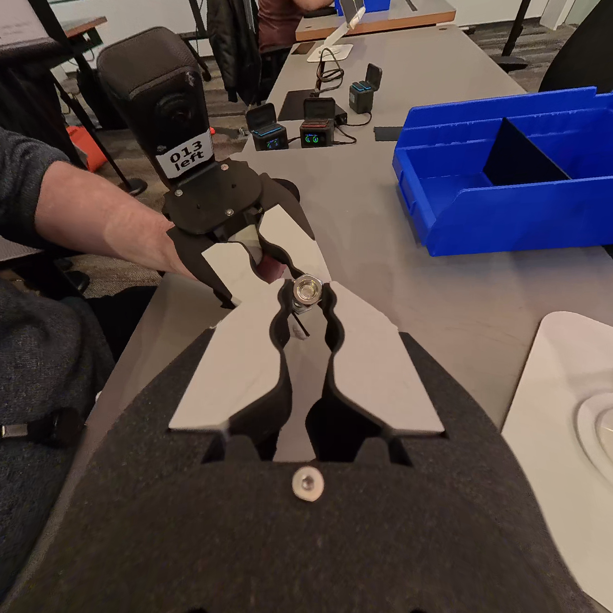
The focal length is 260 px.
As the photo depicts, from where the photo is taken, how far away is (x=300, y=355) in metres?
0.28

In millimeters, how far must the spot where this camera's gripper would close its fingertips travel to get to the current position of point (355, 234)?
265

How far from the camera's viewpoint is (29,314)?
0.25m

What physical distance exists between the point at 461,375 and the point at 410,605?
0.25 metres

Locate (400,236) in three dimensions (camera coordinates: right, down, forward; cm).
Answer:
(13.4, -10.1, 36.8)

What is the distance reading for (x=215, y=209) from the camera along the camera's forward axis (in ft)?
0.61

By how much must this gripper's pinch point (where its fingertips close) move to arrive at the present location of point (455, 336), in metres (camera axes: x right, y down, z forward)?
(0.157, 0.043, 0.130)

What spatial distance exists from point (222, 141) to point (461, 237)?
261.0 cm

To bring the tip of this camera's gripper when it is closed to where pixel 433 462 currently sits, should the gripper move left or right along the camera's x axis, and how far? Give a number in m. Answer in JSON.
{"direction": "right", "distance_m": 0.027}

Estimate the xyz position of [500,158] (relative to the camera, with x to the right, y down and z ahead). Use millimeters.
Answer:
(290, -221, 384)

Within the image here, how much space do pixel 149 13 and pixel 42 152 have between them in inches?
205.58

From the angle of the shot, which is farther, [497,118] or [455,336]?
[497,118]

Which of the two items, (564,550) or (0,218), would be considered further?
(0,218)

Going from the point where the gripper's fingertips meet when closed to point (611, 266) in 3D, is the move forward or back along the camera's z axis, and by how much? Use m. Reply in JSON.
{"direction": "forward", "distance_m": 0.160}

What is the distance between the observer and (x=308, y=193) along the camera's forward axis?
0.45 m

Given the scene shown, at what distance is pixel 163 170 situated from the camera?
17.6cm

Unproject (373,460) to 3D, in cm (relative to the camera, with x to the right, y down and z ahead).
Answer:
(1.4, 3.3, 5.6)

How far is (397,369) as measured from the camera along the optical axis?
3.08 inches

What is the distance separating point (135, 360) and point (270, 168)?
16.49 inches

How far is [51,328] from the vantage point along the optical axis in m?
0.27

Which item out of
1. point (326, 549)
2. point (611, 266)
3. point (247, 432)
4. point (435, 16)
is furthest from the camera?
point (435, 16)

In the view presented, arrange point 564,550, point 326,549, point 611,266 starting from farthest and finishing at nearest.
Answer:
point 611,266 > point 564,550 > point 326,549

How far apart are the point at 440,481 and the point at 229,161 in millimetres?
228

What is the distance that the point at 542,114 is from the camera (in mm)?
368

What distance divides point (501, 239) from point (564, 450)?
0.22 meters

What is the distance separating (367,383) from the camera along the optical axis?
0.241 ft
